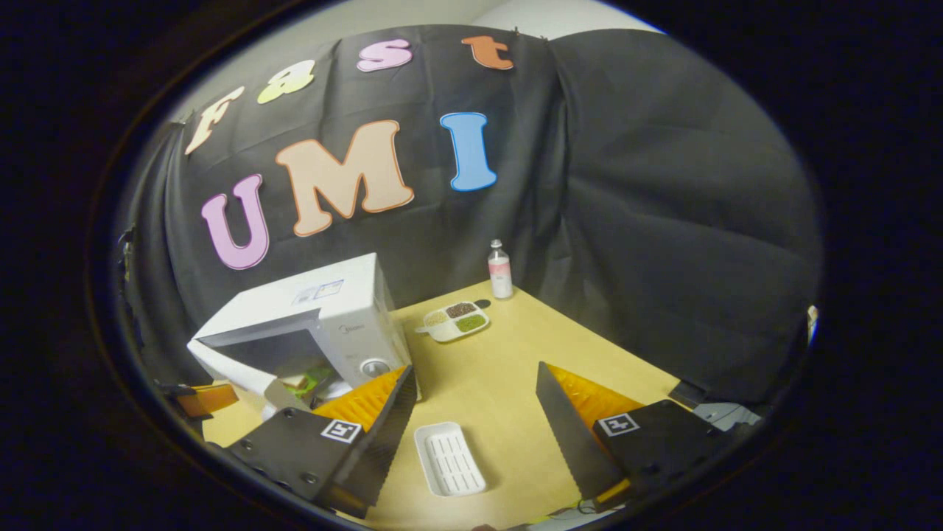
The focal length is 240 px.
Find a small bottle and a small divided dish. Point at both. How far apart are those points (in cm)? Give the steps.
Small bottle: pixel (499, 260), depth ≈ 64.1 cm
Small divided dish: pixel (457, 319), depth ≈ 61.4 cm
Gap in the image plane ≈ 21.1 cm
Depth gap = 64.1 − 61.4 = 2.7 cm
Distance = √(gap in the image plane² + depth gap²) = √(21.1² + 2.7²) = 21.3 cm
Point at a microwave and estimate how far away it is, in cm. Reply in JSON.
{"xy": [306, 321], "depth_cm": 26.8}
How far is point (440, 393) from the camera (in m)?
0.395
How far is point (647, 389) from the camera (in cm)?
28.1
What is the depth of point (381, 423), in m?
0.075
